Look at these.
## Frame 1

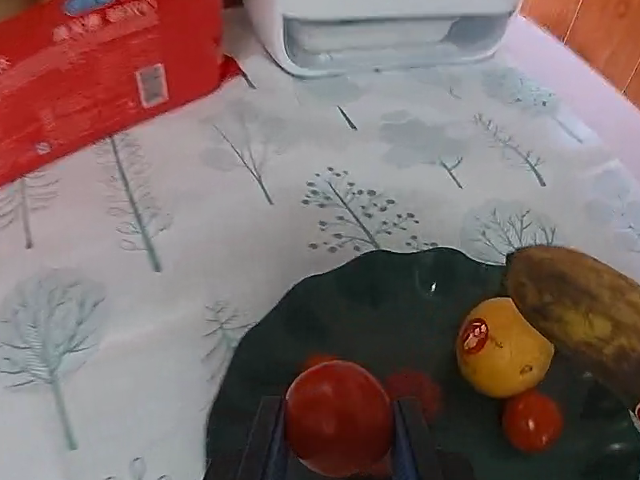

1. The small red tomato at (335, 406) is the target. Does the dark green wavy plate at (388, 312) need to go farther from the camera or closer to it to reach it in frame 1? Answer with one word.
closer
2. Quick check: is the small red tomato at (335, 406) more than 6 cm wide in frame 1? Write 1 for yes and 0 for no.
0
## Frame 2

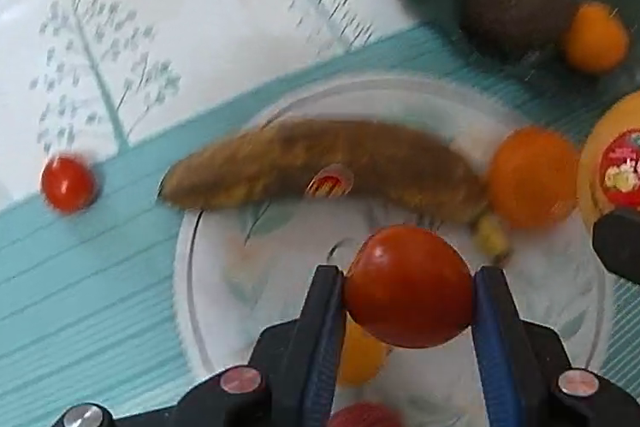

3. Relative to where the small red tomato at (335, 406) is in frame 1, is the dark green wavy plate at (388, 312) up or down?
up
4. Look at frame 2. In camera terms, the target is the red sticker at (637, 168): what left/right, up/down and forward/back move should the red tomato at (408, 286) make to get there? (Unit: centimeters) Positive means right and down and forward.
(5.8, -2.5, 1.3)
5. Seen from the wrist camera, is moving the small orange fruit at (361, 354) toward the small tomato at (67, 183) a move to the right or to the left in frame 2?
left
